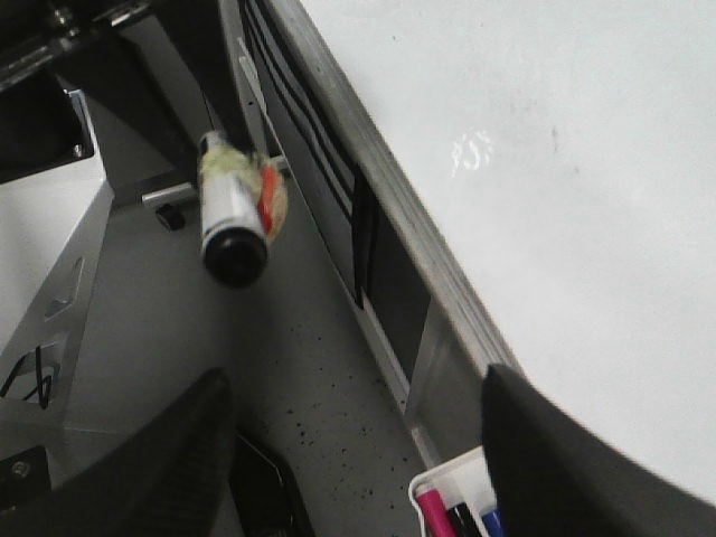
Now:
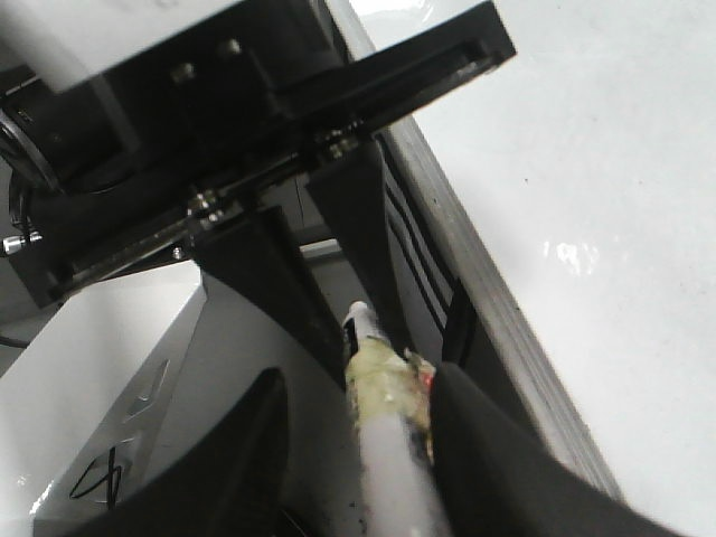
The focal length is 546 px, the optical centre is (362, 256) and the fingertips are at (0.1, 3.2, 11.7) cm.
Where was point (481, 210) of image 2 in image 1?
[358, 72]
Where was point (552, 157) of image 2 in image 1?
[413, 13]
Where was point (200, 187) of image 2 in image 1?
[57, 4]
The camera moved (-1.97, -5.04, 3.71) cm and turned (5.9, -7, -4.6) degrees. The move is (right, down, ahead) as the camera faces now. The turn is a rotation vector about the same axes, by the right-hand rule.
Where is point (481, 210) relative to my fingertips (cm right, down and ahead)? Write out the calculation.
In image 1: (358, 72)
Lens distortion: small
Without the rotation = (358, 72) rotated by (-5.9, 7, 4.6) degrees = (436, 134)
Parallax in y = 134 − 210 = -76 px
Pixels from centre = 134 − 256 = -122 px
Depth = (focal length × move down − pixels from centre × move ahead) / parallax = (546 × (-5.04) − (-122) × 3.71) / (-76) = (-2751.84 − (-452.62)) / (-76) = -2299.22 / (-76) = 30.3 cm
Right of the camera = (x − centre x) × depth / focal length = (481 − 362) × 30.3 / 546 = 6.6 cm
Down from the camera = (y − centre y) × depth / focal length = (210 − 256) × 30.3 / 546 = -2.6 cm
From the fingertips = (right, down, depth) − fingertips = (6.6, -2.6, 30.3) − (0.1, 3.2, 11.7) = (6.5, -5.8, 18.6) cm
Between the fingers? no
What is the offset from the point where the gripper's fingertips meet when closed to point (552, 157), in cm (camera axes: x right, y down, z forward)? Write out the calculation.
In image 1: (413, 13)
Lens distortion: small
Without the rotation = (413, 13) rotated by (-5.9, 7, 4.6) degrees = (495, 81)
Parallax in y = 81 − 157 = -76 px
Pixels from centre = 81 − 256 = -175 px
Depth = (focal length × move down − pixels from centre × move ahead) / parallax = (546 × (-5.04) − (-175) × 3.71) / (-76) = (-2751.84 − (-649.25)) / (-76) = -2102.59 / (-76) = 27.7 cm
Right of the camera = (x − centre x) × depth / focal length = (552 − 362) × 27.7 / 546 = 9.6 cm
Down from the camera = (y − centre y) × depth / focal length = (157 − 256) × 27.7 / 546 = -5.0 cm
From the fingertips = (right, down, depth) − fingertips = (9.6, -5.0, 27.7) − (0.1, 3.2, 11.7) = (9.5, -8.2, 16.0) cm
Between the fingers? no
